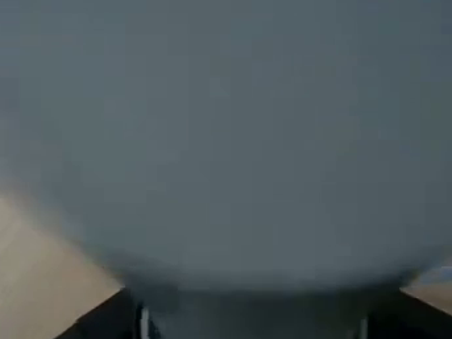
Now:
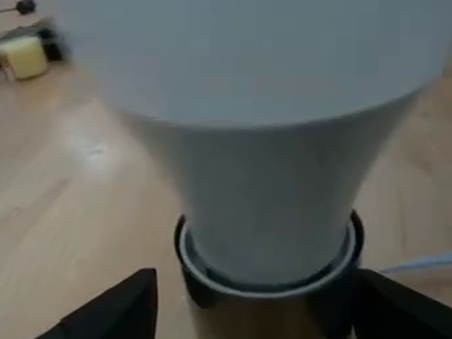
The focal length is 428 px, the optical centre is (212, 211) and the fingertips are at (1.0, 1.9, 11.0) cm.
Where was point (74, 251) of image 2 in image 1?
[1, 275]
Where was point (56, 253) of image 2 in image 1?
out of view
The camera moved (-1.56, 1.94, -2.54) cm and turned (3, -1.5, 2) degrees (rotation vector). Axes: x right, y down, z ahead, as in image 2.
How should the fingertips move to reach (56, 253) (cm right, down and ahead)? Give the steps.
In image 1: out of view, so can't triangulate
Estimated depth ≈ 21.7 cm
Right of the camera = (x - centre x) · depth / focal length = (56 - 212) · 21.7 / 428 = -7.9 cm
Down from the camera = (y - centre y) · depth / focal length = (253 - 211) · 21.7 / 428 = 2.1 cm
From the fingertips = (right, down, depth) - fingertips = (-7.9, 2.1, 21.7) - (1.0, 1.9, 11.0) = (-8.9, 0.2, 10.7) cm
Between the fingers? no
